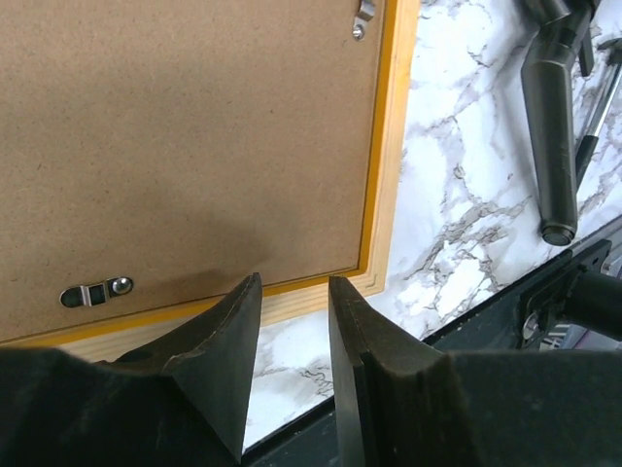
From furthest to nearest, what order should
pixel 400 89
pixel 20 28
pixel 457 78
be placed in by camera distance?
1. pixel 457 78
2. pixel 400 89
3. pixel 20 28

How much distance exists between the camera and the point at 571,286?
0.403m

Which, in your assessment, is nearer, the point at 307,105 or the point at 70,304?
the point at 70,304

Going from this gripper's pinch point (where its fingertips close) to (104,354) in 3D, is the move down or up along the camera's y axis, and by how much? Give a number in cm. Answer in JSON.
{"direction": "down", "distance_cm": 2.4}

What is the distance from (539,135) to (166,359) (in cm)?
28.5

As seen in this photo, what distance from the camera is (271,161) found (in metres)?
0.159

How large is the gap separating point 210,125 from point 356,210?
8.5 centimetres

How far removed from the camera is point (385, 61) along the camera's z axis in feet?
0.567

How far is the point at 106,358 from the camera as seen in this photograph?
14.1 centimetres

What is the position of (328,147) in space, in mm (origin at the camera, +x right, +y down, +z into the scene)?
(7, -41, 173)

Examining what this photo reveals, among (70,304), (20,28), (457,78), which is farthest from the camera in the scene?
(457,78)

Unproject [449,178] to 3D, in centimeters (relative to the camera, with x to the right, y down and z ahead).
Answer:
(9.0, -3.9, 25.1)

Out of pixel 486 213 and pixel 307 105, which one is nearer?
pixel 307 105

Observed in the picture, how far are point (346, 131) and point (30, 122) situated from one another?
0.120 m

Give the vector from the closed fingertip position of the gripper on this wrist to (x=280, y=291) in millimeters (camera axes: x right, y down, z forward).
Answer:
(-9, 6, 27)

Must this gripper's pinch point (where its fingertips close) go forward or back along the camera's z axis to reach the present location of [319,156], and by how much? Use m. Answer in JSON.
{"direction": "forward", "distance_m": 0.023}

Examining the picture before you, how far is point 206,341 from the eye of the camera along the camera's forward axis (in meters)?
0.083

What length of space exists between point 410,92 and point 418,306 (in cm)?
14.5

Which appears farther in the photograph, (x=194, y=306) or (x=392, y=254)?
(x=392, y=254)

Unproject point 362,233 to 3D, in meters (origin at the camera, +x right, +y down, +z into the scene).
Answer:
(0.026, -0.003, 0.199)

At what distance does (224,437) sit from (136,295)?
8.2cm

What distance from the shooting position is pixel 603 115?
1.115ft

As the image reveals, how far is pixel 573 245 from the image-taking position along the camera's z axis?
42.9 cm

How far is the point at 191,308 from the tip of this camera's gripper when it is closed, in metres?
0.045

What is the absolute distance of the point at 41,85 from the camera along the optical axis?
0.355 ft

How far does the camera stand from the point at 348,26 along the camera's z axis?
0.162 meters
